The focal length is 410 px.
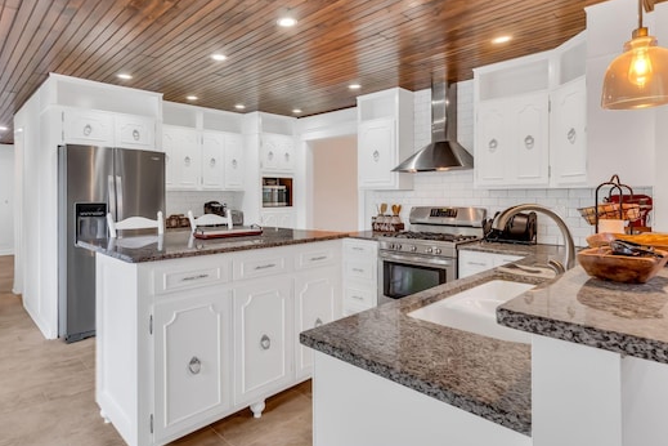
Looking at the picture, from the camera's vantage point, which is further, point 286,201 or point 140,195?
point 286,201

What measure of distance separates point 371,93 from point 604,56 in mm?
2408

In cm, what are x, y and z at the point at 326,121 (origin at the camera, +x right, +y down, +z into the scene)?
(-12, -140, 561)

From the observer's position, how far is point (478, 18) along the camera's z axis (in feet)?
8.72

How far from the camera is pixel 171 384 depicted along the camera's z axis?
7.03 ft

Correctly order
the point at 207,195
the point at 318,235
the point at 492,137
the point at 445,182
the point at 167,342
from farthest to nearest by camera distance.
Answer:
the point at 207,195, the point at 445,182, the point at 492,137, the point at 318,235, the point at 167,342

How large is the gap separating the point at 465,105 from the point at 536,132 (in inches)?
36.8

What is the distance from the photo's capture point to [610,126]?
2.55m

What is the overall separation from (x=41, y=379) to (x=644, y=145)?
4300mm

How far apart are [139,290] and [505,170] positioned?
3068 millimetres

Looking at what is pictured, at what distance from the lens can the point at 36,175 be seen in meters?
4.21

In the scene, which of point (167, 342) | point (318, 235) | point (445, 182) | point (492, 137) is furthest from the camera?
point (445, 182)

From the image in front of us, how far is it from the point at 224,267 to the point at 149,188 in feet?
7.56

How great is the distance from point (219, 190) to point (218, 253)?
3269 mm

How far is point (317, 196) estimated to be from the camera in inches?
287

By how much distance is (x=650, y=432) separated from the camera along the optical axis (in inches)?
36.2

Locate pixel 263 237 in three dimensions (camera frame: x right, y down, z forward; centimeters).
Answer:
(-50, 10, 284)

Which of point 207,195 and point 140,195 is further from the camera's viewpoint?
point 207,195

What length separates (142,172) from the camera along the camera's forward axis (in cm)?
408

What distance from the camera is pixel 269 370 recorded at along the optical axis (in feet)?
8.65

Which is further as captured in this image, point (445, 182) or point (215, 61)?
point (445, 182)

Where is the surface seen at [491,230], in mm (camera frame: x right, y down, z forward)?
(523, 21, 1417)

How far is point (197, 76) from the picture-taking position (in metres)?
3.82
